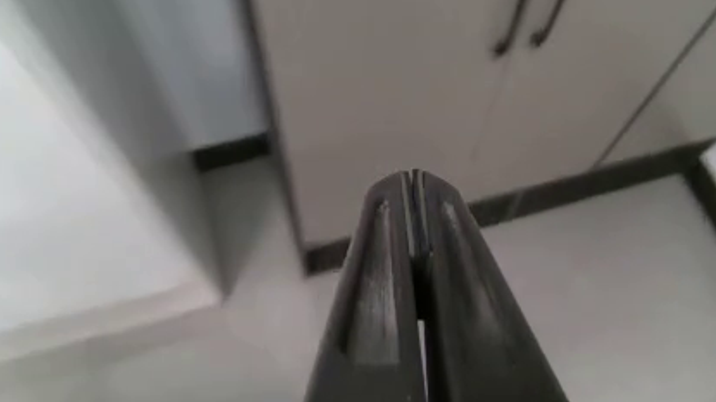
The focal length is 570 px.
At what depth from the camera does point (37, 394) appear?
3.304 ft

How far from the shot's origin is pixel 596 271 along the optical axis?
1.175 meters

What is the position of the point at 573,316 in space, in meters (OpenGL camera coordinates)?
(0.444, -0.240, -1.144)

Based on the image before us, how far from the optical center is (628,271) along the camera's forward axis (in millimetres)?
1184

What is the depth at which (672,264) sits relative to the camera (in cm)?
120.1

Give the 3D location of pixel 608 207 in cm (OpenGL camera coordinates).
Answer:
(54.7, -1.5, -121.9)

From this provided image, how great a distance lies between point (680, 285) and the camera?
1.194m

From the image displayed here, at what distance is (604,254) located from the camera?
1190 mm

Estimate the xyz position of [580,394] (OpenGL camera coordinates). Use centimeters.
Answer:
(44.2, -38.5, -109.3)

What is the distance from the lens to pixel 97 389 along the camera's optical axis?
1.024 m

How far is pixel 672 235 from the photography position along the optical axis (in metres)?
1.218

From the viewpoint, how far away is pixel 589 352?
1.124 metres
